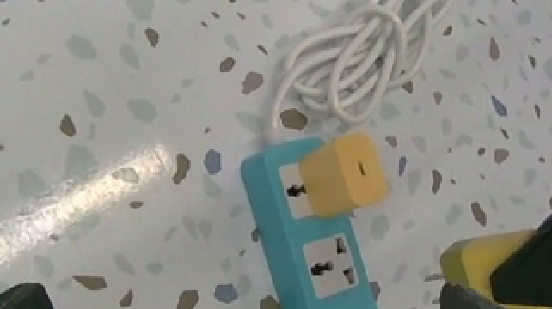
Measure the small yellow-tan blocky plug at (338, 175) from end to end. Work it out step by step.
Physical size: about 4.8 cm
Edges: (304, 187), (379, 162)
Apparent size = sqrt((379 - 304)^2 + (187 - 162)^2) = 79 px
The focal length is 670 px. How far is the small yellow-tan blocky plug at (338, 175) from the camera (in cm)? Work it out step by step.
Distance from the camera = focal length * physical size / apparent size = 670 * 4.8 / 79 = 40.7 cm
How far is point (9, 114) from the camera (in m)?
0.364
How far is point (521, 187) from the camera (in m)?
0.561
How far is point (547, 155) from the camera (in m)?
0.590
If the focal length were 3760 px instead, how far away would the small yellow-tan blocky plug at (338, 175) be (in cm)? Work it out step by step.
Distance from the camera = focal length * physical size / apparent size = 3760 * 4.8 / 79 = 228.5 cm
